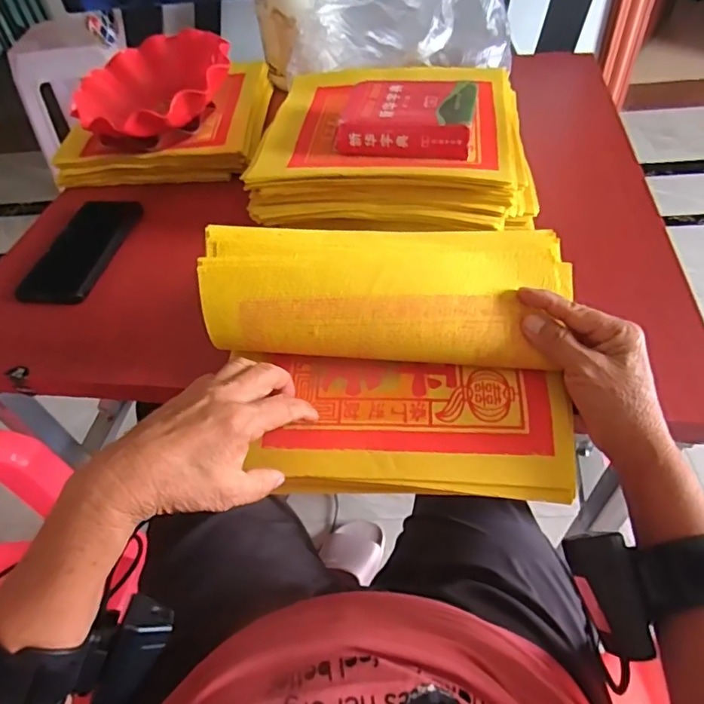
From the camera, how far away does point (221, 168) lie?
643 millimetres

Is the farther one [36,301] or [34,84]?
[34,84]

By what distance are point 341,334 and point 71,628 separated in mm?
238

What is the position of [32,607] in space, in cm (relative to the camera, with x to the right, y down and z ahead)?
(-16.7, 13.4, 27.1)

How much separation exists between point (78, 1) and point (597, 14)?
5.135 ft

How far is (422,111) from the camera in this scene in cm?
52.4

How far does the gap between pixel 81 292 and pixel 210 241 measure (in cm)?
23.8

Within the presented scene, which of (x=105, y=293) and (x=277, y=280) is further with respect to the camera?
(x=105, y=293)

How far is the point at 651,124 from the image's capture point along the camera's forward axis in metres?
1.952

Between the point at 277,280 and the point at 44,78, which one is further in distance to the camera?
the point at 44,78

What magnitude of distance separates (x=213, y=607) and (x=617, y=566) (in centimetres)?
31.4

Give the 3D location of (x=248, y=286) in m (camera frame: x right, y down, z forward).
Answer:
(-0.073, -0.046, 0.363)

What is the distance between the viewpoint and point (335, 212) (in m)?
0.530

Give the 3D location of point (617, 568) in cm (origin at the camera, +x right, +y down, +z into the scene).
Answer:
(16.2, 13.2, 31.7)

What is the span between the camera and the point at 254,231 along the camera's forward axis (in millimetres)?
370

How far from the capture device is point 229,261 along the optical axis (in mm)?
360

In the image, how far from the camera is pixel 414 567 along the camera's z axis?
1.573 ft

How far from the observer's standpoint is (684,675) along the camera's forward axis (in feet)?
0.954

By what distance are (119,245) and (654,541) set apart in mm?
565

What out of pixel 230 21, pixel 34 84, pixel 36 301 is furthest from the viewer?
pixel 230 21

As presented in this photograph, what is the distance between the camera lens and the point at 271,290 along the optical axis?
0.365 metres

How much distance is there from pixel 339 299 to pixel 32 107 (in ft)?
5.101

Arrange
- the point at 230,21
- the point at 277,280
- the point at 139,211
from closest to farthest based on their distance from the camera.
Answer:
the point at 277,280 < the point at 139,211 < the point at 230,21
